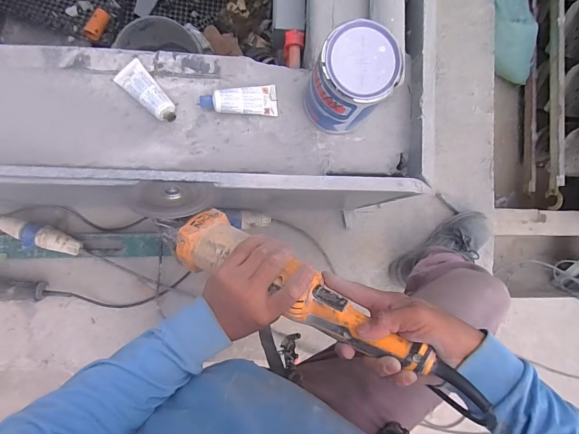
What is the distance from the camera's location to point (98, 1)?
153.4 centimetres

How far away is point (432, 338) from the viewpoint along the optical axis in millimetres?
304

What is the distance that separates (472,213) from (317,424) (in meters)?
0.818

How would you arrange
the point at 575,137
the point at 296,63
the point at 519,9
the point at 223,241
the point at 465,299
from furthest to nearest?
1. the point at 519,9
2. the point at 575,137
3. the point at 296,63
4. the point at 465,299
5. the point at 223,241

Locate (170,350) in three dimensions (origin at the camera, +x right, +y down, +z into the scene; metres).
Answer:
(-0.121, 0.136, 0.348)

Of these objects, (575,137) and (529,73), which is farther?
(529,73)

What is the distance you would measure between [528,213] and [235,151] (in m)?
1.609

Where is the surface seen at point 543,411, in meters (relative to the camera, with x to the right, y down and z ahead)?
(0.221, 0.170, 0.291)

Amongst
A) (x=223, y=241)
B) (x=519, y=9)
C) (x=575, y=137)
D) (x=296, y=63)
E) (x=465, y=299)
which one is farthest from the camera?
(x=519, y=9)

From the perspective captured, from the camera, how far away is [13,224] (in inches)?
31.34

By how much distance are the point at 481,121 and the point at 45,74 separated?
1056mm

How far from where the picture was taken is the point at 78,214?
0.881 m

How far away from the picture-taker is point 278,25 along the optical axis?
60.6cm

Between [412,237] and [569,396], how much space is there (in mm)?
1371

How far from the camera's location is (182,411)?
0.328 meters

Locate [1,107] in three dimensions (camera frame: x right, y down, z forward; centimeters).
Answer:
(-43.0, -16.3, 52.1)

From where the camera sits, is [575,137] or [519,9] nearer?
[575,137]

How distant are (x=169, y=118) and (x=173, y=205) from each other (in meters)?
0.142

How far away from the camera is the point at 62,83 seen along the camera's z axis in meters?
0.500

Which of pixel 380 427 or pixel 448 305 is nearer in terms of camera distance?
pixel 380 427

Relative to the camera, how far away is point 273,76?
527 mm

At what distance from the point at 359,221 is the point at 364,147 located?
1.411ft

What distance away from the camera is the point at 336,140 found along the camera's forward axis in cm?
52.9
